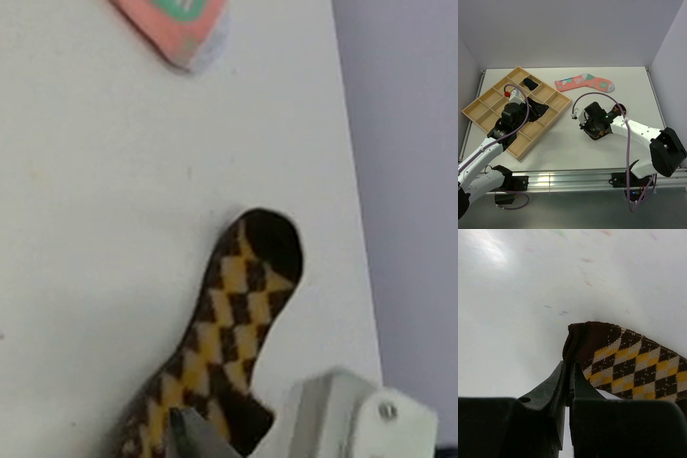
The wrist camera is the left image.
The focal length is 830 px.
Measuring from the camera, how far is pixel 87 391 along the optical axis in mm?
446

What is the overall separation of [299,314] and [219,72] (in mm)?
200

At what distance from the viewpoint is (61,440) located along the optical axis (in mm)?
421

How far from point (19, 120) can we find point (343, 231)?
40.3cm

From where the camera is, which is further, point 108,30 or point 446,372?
point 446,372

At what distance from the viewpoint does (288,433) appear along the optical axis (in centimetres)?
27.0

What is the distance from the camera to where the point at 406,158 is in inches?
33.65

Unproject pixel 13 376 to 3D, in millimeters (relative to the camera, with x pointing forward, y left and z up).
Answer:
(402, 108, -74)

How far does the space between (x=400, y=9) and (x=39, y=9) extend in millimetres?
493

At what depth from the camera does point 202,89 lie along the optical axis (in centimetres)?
62.1

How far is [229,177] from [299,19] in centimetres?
22.9

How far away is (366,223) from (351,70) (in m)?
0.161

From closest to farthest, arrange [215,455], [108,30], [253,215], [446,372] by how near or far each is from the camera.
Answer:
[215,455] → [108,30] → [253,215] → [446,372]

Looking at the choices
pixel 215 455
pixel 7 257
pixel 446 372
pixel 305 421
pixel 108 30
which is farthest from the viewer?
pixel 446 372

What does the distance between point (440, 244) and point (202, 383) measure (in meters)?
0.388

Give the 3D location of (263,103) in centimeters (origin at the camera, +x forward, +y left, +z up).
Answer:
(69.9, -2.6, 10.0)

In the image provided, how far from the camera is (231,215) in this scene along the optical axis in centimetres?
61.7

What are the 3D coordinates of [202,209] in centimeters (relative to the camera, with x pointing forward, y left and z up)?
(58.5, 1.9, 1.3)

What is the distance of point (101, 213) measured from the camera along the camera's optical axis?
0.490 metres

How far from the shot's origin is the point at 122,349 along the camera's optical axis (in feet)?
1.576

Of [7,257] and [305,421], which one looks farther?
[7,257]

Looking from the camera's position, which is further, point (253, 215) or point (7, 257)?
point (253, 215)

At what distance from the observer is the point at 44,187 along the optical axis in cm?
45.3
